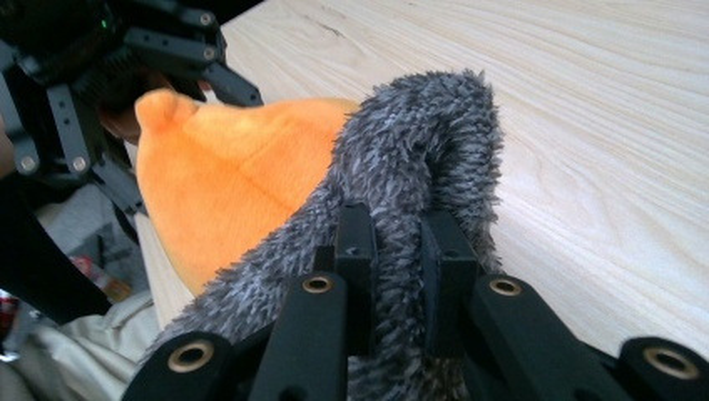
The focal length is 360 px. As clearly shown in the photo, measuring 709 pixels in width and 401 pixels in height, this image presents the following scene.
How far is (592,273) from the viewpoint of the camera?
177 millimetres

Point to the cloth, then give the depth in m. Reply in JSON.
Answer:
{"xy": [418, 192], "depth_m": 0.090}

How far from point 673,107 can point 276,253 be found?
0.849ft

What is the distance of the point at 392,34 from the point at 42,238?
1.495 ft

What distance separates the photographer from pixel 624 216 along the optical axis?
0.619 feet

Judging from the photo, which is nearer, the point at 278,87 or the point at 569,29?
the point at 569,29

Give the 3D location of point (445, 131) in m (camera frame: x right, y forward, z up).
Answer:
(0.023, 0.093, 0.018)

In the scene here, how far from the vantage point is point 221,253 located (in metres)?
0.143

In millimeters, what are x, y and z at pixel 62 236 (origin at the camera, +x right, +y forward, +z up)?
(-1175, 1454, -146)

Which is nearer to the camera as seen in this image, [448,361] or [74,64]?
[448,361]

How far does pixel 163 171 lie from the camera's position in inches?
5.79

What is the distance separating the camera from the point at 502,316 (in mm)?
60

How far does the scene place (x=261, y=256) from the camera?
0.302ft

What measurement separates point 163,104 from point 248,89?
0.136ft

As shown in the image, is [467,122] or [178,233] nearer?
[467,122]

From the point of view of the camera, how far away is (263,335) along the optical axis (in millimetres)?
68

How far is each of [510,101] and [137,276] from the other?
1299mm

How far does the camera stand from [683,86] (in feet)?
0.745
